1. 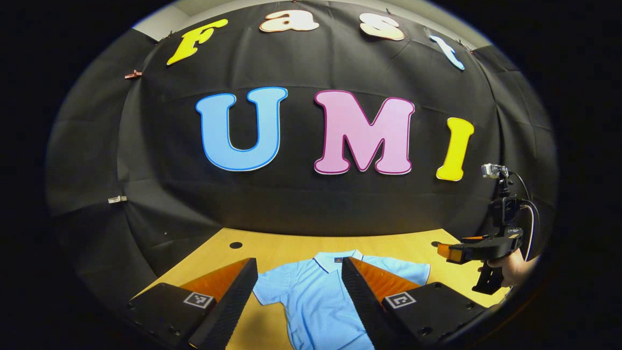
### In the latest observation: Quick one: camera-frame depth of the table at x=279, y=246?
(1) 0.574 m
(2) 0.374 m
(1) 0.574 m

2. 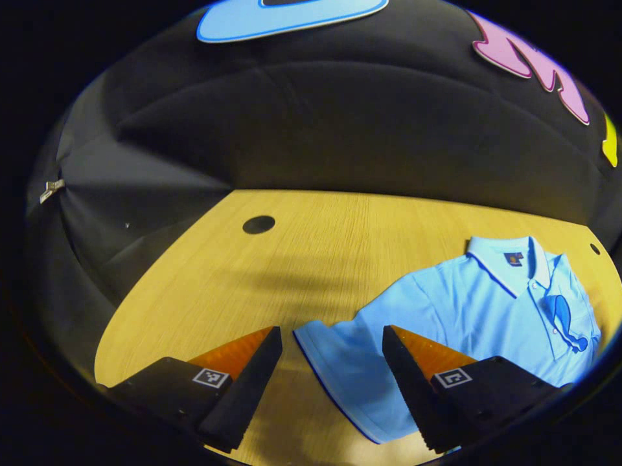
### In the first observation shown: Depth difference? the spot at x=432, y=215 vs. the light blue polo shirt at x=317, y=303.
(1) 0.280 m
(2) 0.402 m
(1) 0.280 m

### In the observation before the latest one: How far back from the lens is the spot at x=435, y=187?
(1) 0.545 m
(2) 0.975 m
(1) 0.545 m

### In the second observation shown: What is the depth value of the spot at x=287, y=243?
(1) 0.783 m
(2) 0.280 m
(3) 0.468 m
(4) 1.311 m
(2) 0.280 m

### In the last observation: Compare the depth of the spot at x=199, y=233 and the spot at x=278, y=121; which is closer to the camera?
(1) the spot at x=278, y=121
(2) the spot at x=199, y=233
(1) the spot at x=278, y=121

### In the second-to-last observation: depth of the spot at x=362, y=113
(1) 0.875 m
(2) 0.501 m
(2) 0.501 m

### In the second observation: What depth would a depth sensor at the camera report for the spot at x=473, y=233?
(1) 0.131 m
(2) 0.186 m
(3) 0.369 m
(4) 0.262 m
(4) 0.262 m

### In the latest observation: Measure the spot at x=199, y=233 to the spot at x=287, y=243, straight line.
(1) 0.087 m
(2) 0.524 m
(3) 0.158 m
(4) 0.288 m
(3) 0.158 m

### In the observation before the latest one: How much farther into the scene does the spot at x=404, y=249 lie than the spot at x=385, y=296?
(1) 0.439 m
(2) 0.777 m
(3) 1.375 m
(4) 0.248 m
(1) 0.439 m

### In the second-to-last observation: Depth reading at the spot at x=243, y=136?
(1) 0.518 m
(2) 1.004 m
(1) 0.518 m

